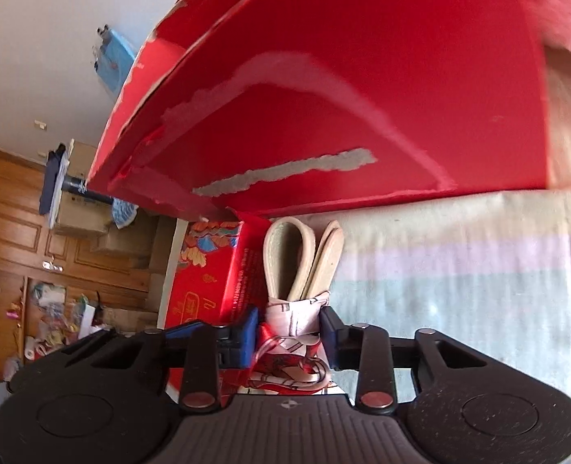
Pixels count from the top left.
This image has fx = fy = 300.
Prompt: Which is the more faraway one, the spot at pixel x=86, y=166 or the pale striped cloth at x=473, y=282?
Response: spot at pixel x=86, y=166

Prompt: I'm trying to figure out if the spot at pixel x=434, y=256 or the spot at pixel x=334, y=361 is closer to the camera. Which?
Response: spot at pixel x=334, y=361

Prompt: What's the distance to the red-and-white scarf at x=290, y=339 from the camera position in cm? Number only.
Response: 13.0

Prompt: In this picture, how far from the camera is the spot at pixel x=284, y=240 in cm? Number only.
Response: 14.7

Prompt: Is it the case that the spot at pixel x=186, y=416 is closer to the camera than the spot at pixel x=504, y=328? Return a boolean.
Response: true

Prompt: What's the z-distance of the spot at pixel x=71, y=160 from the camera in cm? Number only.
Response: 101.3

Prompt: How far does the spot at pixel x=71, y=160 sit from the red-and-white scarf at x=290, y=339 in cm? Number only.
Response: 130.6

